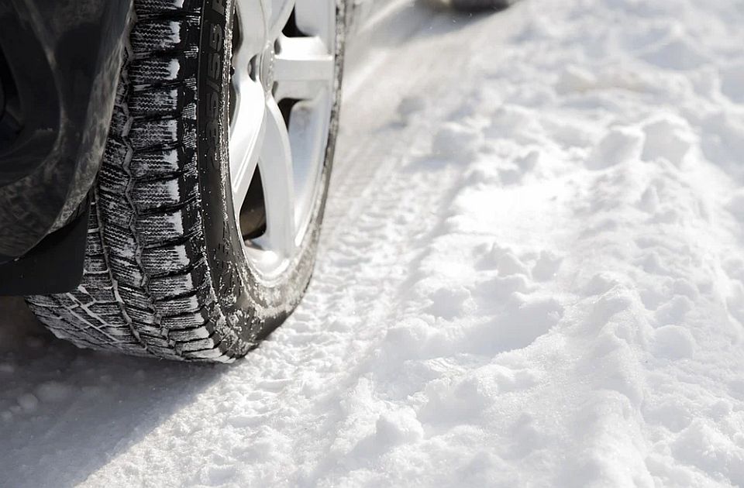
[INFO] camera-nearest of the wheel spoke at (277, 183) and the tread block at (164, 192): The tread block.
